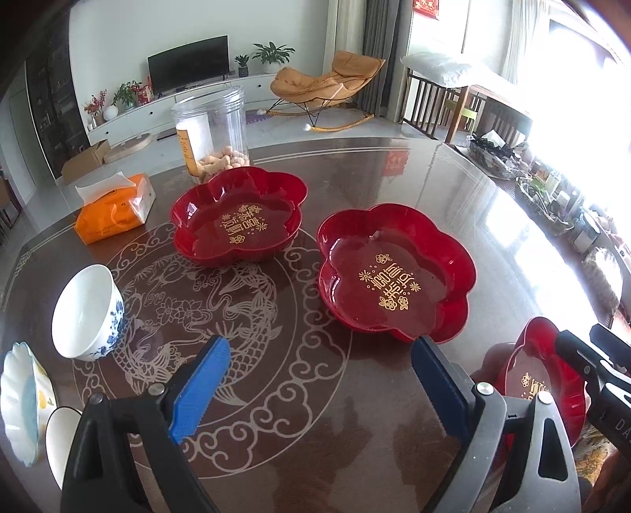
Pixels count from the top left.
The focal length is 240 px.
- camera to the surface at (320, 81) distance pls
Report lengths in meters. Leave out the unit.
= 1.605
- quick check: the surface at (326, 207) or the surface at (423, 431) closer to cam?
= surface at (423, 431)
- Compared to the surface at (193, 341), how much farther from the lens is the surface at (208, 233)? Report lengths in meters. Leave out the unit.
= 0.079
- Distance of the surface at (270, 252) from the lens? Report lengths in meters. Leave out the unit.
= 0.248
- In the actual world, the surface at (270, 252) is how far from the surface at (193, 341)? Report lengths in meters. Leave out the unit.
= 0.122
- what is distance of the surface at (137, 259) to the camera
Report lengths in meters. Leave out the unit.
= 0.266
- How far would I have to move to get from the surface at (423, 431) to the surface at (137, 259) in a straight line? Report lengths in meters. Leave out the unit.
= 0.392
